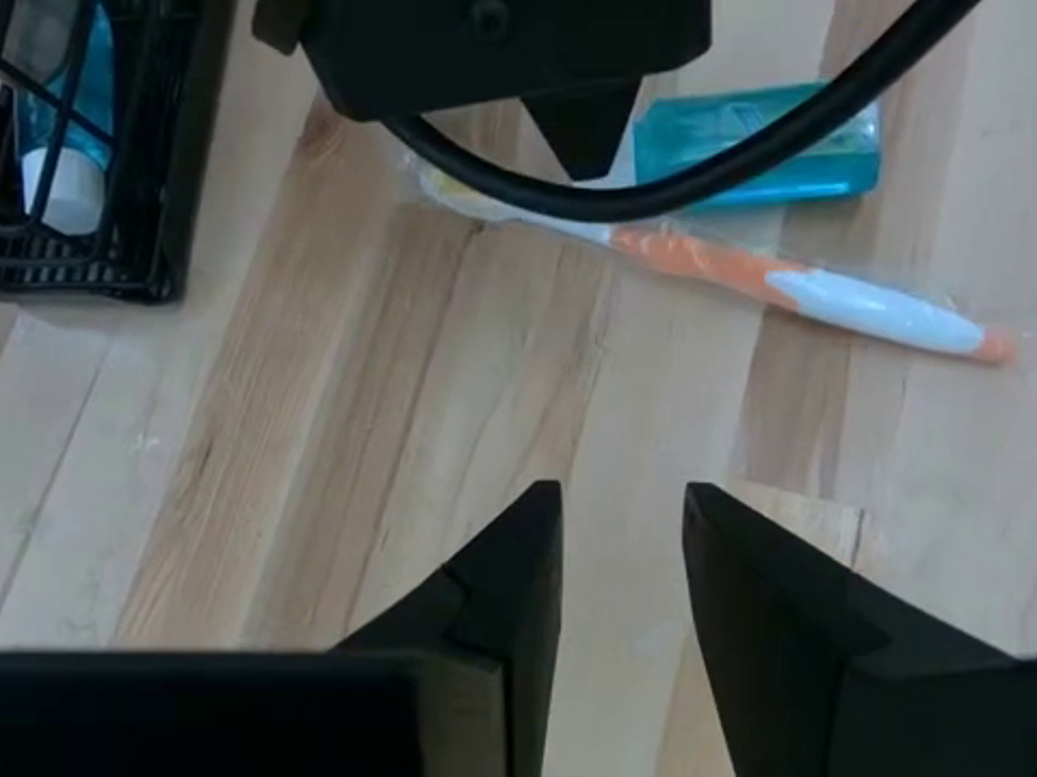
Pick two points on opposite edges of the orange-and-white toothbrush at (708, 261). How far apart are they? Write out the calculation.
Real size ≈ 19.3 cm
Edges: (421, 177), (1013, 351)
Size in the image = √((1013 - 421)² + (351 - 177)²) = 617 px
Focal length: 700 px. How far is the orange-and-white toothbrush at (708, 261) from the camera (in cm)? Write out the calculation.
Distance = focal length · real size / size in the image = 700 · 19.3 / 617 = 21.9 cm
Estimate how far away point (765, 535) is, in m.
0.083
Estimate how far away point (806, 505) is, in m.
0.198
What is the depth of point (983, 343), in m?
0.195
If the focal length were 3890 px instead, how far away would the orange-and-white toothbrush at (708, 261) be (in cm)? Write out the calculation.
Distance = focal length · real size / size in the image = 3890 · 19.3 / 617 = 121.7 cm
